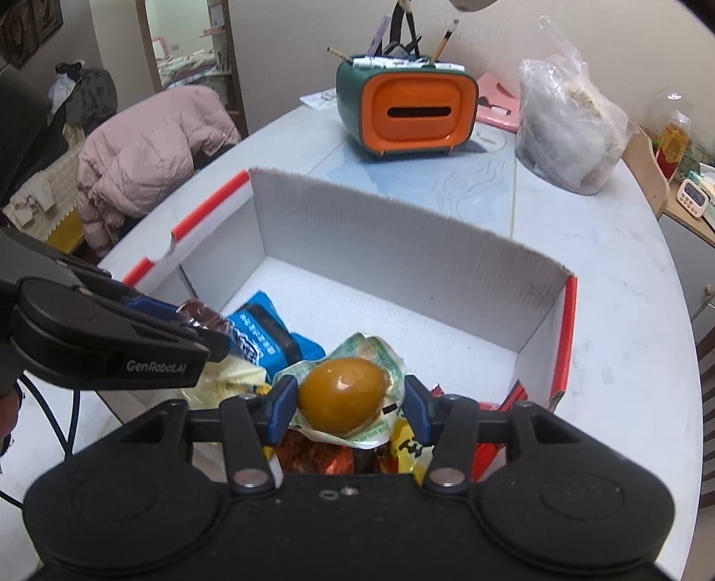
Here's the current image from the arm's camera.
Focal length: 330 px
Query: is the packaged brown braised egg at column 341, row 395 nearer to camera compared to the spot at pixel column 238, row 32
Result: yep
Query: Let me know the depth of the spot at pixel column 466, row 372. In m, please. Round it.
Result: 0.26 m
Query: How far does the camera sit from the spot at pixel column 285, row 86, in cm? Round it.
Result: 92 cm
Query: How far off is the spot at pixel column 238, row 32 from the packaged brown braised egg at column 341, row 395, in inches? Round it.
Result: 48 in
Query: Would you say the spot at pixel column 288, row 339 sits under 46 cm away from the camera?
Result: yep
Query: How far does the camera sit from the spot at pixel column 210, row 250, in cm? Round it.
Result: 26 cm
